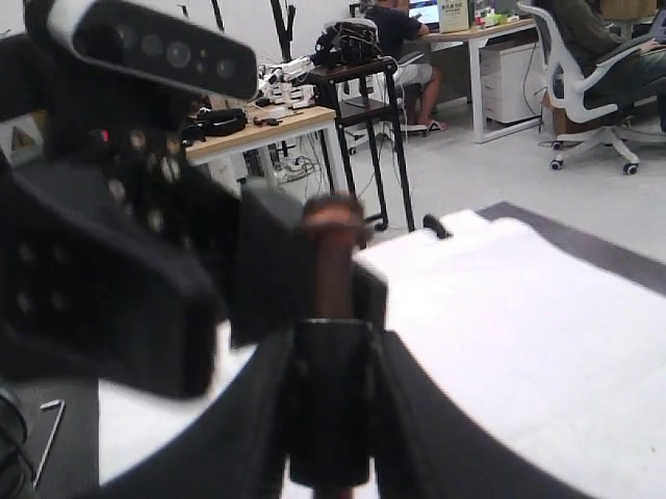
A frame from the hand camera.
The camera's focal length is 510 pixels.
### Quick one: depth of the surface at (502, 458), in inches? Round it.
Approximately 3 in.

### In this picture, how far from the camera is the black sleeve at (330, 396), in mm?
Approximately 102 mm.

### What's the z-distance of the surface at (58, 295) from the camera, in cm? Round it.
Somewhere near 13 cm.

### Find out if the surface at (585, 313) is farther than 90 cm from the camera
Nope

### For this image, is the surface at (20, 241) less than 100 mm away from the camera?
Nope

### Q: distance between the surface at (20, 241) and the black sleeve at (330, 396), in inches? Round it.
My estimate is 4 in.

